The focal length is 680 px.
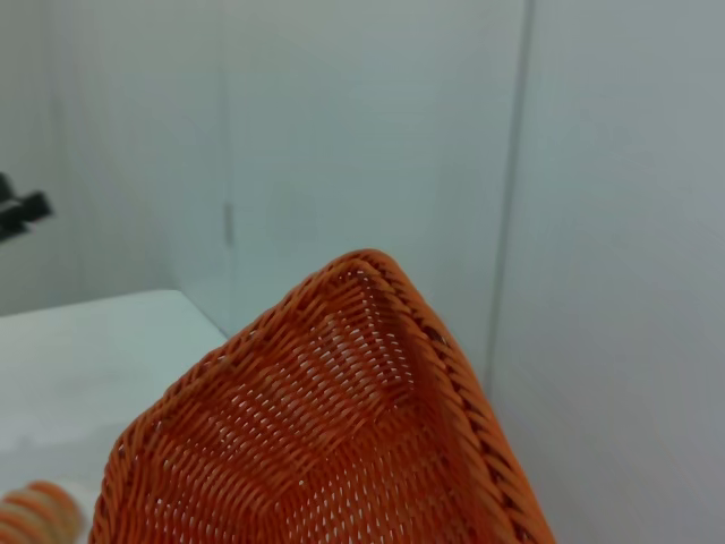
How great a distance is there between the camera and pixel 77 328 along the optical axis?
857mm

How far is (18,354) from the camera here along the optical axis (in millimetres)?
792

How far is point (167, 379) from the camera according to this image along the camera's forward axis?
74.3 centimetres

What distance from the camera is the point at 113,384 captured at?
73.3 centimetres

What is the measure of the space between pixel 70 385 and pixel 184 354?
0.123m

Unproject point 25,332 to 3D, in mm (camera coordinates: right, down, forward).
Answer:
(-420, 72, 845)

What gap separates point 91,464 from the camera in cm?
61.3

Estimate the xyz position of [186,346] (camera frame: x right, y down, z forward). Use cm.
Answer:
(-21.7, 8.6, 81.3)

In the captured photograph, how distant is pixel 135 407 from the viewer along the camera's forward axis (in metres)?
0.694

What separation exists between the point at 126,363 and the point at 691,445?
619 millimetres

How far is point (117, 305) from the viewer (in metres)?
0.919

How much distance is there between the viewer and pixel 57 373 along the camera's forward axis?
0.755 m

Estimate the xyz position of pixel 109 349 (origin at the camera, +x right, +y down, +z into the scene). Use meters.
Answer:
(-0.304, 0.089, 0.806)

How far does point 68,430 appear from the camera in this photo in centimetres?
65.8
